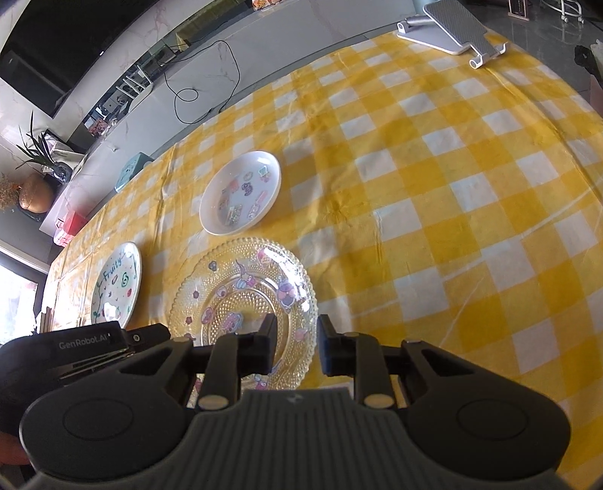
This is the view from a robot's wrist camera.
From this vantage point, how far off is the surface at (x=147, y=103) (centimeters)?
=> 120.2 cm
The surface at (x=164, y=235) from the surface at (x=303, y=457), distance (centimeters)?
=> 33.9 cm
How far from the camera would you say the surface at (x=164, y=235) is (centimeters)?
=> 32.9 cm
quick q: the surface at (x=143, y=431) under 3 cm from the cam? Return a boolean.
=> false
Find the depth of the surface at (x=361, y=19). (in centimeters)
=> 98.8 cm
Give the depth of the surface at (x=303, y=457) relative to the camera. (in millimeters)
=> 40 mm
